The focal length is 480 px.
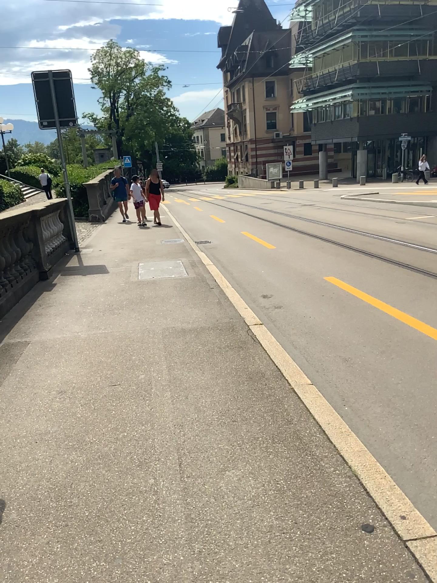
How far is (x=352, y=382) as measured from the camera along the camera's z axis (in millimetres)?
3486

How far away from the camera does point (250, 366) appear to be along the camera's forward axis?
370 centimetres

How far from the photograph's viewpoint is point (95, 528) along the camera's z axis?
206cm

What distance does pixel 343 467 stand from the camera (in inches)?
94.8

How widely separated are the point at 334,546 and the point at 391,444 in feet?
3.25

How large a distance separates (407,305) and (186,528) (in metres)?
3.59

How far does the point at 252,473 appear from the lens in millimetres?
2385

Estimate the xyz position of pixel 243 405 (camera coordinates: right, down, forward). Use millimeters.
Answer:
(165, 765, 3082)

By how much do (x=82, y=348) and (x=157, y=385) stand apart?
1105 mm

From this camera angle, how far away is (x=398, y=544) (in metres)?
1.89

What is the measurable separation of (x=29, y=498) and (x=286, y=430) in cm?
138

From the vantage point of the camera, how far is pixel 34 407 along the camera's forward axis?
10.4 ft

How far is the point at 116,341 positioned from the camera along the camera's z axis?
4379 millimetres

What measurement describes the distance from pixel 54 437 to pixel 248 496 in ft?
4.02

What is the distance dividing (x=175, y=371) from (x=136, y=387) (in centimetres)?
36

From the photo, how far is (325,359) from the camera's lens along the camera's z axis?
3.87m

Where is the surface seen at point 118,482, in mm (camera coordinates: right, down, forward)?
(-482, 961, 2357)

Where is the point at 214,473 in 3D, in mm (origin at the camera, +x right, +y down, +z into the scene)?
(-18, 932, 2396)
